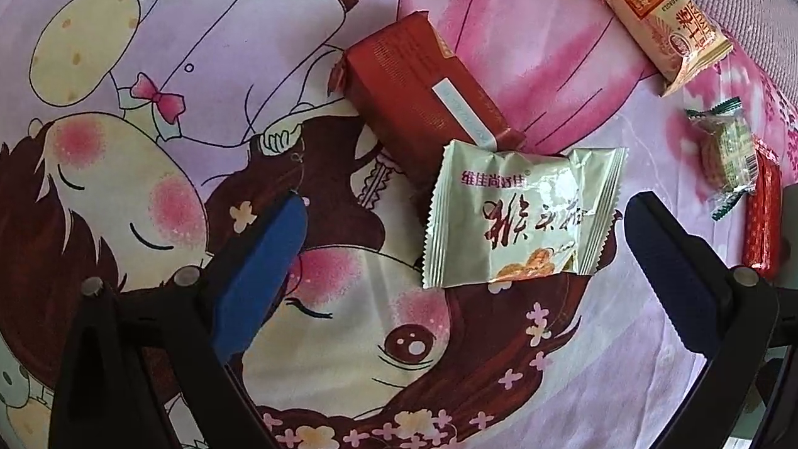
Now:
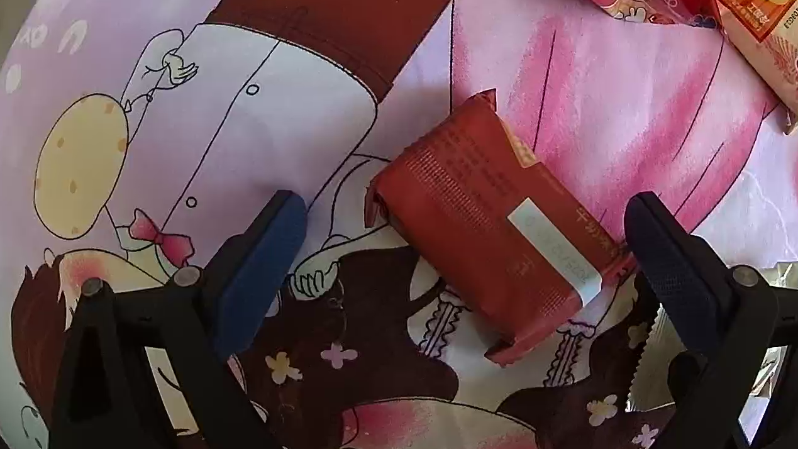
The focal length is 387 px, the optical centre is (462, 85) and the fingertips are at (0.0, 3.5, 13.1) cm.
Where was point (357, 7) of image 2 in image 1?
out of view
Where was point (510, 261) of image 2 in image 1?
[432, 117]
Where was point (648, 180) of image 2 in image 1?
[536, 99]
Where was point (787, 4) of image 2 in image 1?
out of view
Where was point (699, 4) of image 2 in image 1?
out of view
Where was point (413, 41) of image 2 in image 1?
out of view
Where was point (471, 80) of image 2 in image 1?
[412, 6]
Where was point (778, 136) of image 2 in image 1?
[653, 96]
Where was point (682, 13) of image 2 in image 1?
out of view
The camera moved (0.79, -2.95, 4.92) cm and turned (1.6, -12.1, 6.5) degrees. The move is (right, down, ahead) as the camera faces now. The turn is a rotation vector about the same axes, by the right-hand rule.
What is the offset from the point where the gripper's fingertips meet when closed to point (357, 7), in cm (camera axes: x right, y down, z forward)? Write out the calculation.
In image 1: out of view, so can't triangulate
Estimated depth ≈ 13.5 cm
Right of the camera ≈ -3.8 cm
Down from the camera ≈ -2.9 cm
Offset = (right, down, depth) - fingertips = (-3.8, -2.9, 13.5) - (0.0, 3.5, 13.1) = (-3.8, -6.4, 0.4) cm
Between the fingers? no
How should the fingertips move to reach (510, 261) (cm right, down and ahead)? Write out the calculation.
In image 1: (432, 117)
Lens distortion: too large to triangulate
Estimated depth ≈ 9.2 cm
Right of the camera ≈ 1.2 cm
Down from the camera ≈ 4.5 cm
Offset = (right, down, depth) - fingertips = (1.2, 4.5, 9.2) - (0.0, 3.5, 13.1) = (1.2, 1.0, -3.9) cm
Between the fingers? maybe
